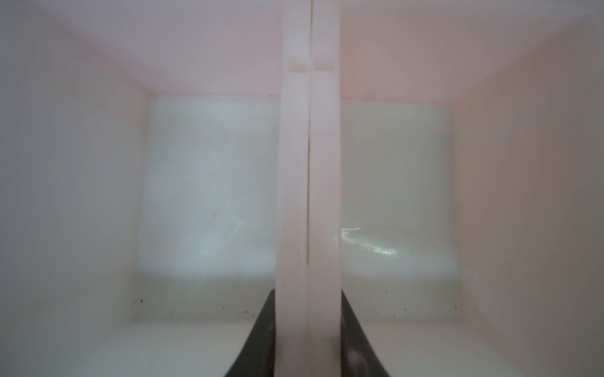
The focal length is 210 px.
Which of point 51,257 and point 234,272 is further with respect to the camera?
point 234,272

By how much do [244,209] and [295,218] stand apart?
0.277 feet

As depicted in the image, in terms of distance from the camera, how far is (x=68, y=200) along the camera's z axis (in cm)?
10.5

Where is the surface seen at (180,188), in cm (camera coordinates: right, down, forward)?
(-8.3, -0.1, 14.6)

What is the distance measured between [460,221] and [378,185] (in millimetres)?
60

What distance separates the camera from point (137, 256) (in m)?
0.144

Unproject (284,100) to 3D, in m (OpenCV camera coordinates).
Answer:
(-0.006, -0.029, 0.074)

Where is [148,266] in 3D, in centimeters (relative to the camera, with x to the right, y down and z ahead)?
(-10.2, 4.8, 14.4)

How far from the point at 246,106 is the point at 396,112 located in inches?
4.21

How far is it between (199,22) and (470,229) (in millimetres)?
188

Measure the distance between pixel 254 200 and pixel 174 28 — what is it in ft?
0.316

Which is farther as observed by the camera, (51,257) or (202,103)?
(202,103)

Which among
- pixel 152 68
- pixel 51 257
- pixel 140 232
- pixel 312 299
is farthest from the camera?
pixel 140 232

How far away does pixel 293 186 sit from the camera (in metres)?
0.072

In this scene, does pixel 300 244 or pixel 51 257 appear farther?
pixel 51 257

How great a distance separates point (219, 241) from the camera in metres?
0.146

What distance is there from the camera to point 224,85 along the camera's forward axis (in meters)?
0.136

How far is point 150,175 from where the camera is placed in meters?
0.145

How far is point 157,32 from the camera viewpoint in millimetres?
97

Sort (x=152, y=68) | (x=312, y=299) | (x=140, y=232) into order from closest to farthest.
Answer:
(x=312, y=299) < (x=152, y=68) < (x=140, y=232)

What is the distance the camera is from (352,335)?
6.8 cm

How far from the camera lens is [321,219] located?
0.235ft

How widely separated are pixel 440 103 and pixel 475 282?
0.381 feet
